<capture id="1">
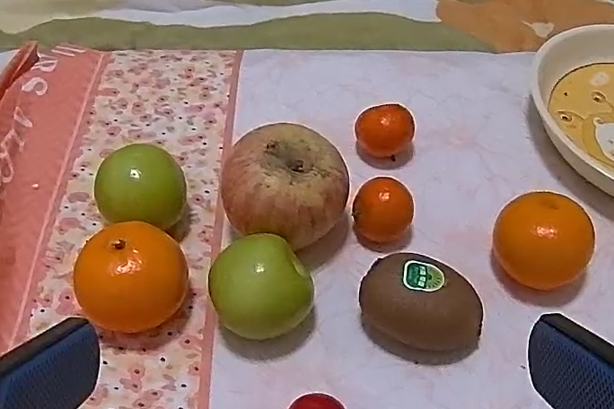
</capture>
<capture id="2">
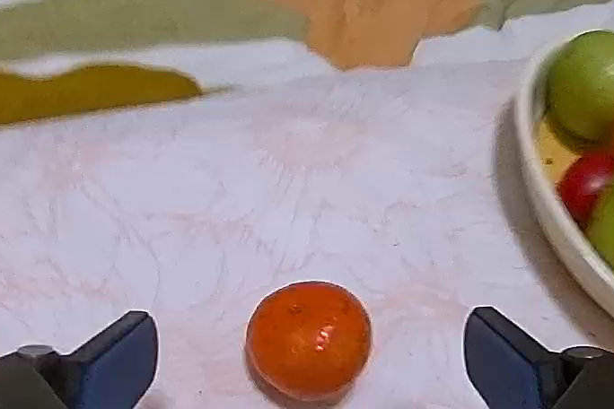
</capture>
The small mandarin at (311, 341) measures 1.6 inches across.
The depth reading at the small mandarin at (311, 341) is 7.7 inches.
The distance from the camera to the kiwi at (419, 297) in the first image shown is 12.7 inches.
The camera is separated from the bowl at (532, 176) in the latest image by 10.1 inches.
